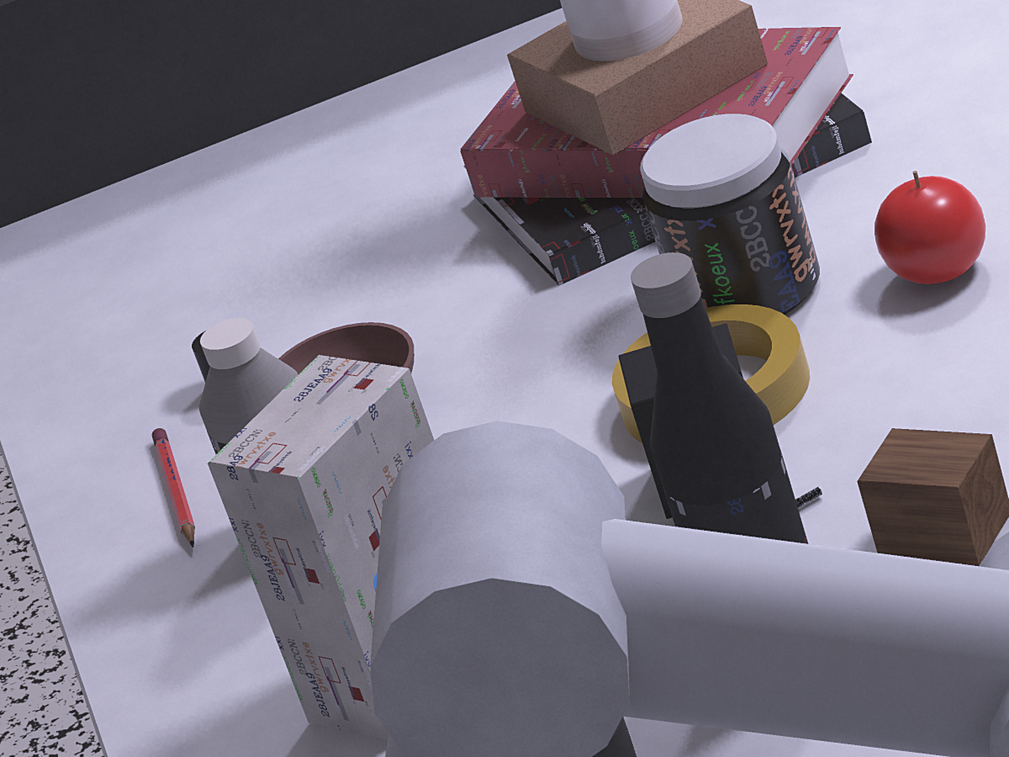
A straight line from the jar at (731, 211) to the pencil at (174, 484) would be 36 cm long.
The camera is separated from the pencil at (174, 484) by 223 cm.
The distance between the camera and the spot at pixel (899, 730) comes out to 150 cm.
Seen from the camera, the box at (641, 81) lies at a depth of 229 cm.
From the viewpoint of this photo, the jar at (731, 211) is 216 cm away.
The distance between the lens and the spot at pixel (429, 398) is 224 cm.
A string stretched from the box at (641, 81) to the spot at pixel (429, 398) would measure 23 cm.
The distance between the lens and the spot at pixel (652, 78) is 230 cm.
